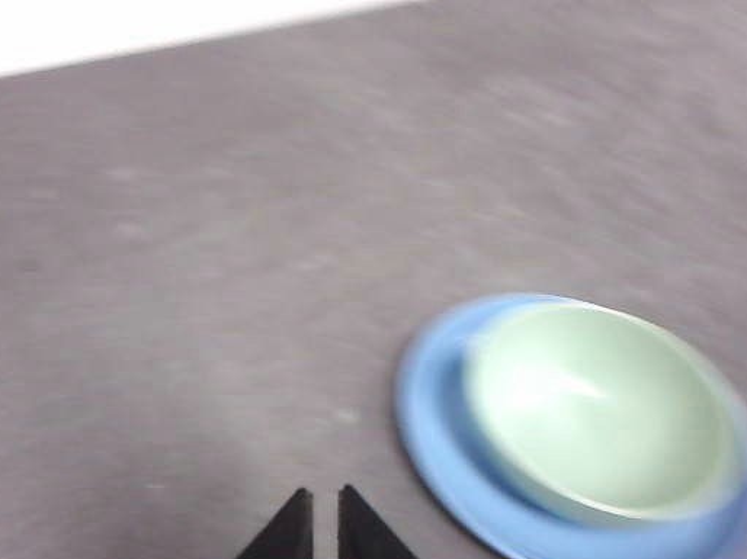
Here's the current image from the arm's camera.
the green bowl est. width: 14.1 cm.
